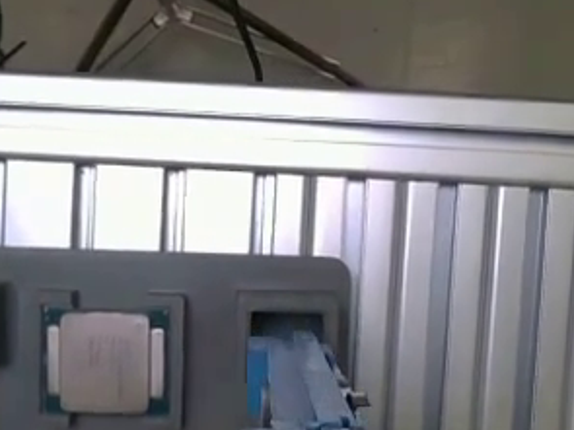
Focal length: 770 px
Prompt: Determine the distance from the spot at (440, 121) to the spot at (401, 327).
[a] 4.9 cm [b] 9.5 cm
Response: b

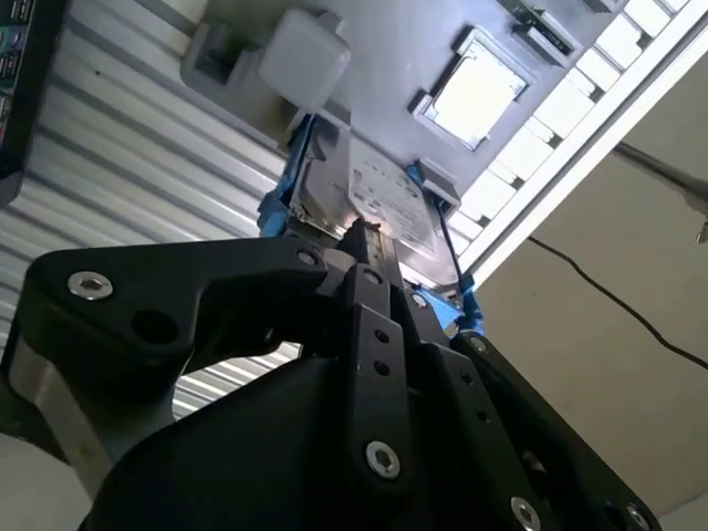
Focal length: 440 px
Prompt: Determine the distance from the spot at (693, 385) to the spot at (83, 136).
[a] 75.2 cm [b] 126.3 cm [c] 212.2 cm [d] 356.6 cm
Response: c

